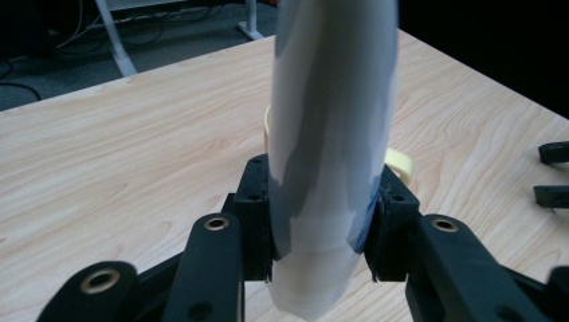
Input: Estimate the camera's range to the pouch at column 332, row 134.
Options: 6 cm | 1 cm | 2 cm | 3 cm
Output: 6 cm
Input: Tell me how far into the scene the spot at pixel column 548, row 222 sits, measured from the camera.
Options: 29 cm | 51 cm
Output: 29 cm
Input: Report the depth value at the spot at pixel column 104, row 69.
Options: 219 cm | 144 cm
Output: 144 cm
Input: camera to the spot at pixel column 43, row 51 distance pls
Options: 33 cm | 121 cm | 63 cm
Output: 121 cm
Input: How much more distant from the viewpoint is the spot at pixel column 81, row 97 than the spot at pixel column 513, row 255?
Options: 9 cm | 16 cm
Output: 9 cm
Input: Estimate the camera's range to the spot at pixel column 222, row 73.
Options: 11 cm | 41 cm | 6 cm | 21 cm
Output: 41 cm
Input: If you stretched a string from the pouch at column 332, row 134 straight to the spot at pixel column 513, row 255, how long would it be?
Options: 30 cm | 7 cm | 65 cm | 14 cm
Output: 30 cm
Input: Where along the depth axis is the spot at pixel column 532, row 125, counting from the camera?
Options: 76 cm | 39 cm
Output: 39 cm
